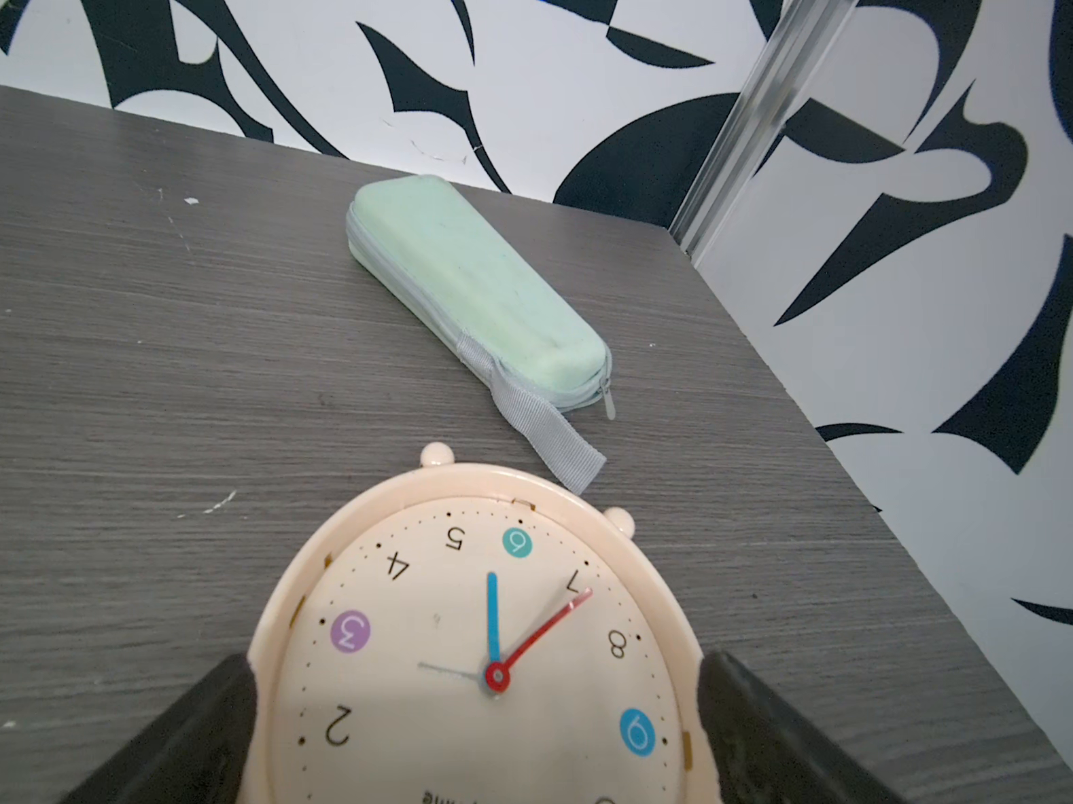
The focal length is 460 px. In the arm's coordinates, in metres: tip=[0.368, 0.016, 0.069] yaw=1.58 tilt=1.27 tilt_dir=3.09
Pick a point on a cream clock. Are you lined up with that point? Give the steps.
Cream clock: at (476, 634)
Where the gripper would land if lowered vertically: (455, 713)
Offset right in the picture ≈ 0.005 m
Offset up in the picture ≈ 0.018 m
Picture right, in the arm's axes = (cos(yaw), sin(yaw)) = (cos(1.58), sin(1.58)) = (-0.009, 1.000)
Picture up, in the arm's axes = (-sin(yaw), cos(yaw)) = (-1.000, -0.009)
Move = offset right × picture right + offset up × picture up = 0.005 × (-0.009, 1.000) + 0.018 × (-1.000, -0.009) = (-0.018, 0.005) m
Goal = tip + move = (0.368, 0.016) + (-0.018, 0.005) = (0.350, 0.021) m
Length of the move = √((-0.018)² + 0.005²) = 0.019 m
Lined up (within 0.02 m)? 0.019 < 0.02, so yes
